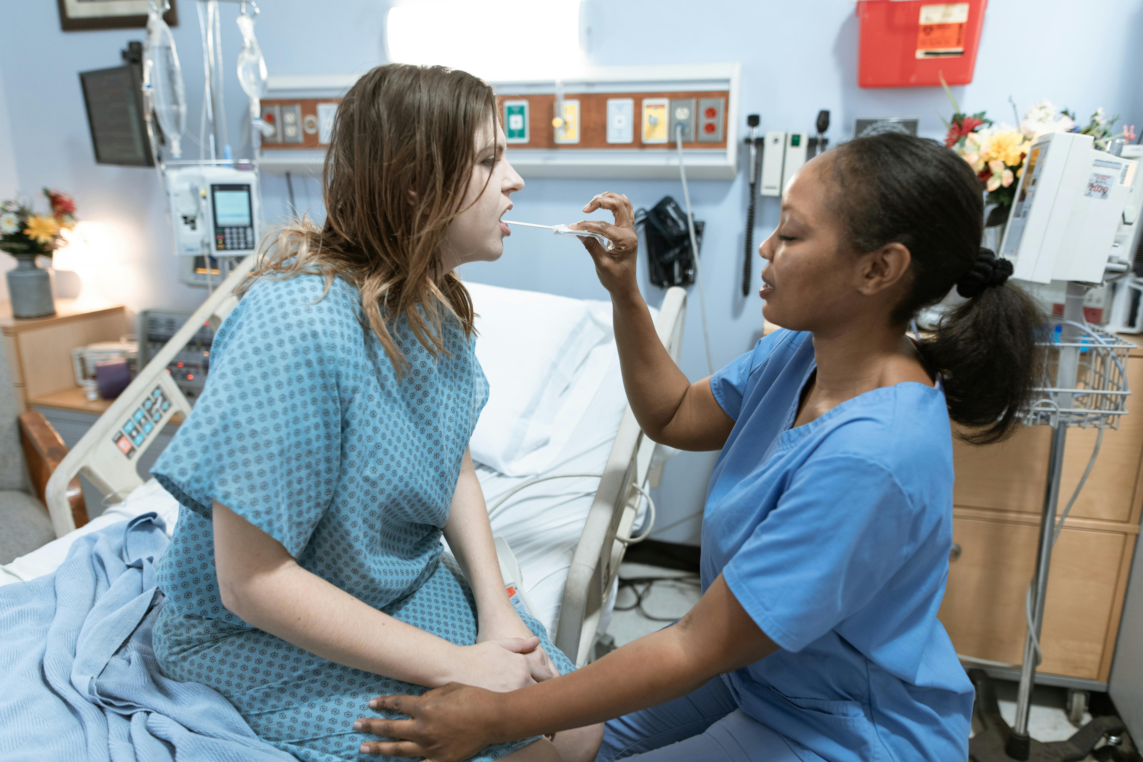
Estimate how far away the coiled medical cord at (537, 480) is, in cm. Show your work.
Endpoints: (506, 492), (654, 522)
Real size ~ 31.5 cm
Apparent size = sqrt((654 - 506)**2 + (522 - 492)**2) = 151 px
Focal length ~ 730 px
Distance from the camera = focal length * real size / apparent size = 730 * 31.5 / 151 = 152.3 cm
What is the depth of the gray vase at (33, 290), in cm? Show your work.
Endpoints: (24, 254), (35, 317)
Real size ~ 22.4 cm
Apparent size = sqrt((35 - 24)**2 + (317 - 254)**2) = 64 px
Distance from the camera = focal length * real size / apparent size = 730 * 22.4 / 64 = 255.5 cm
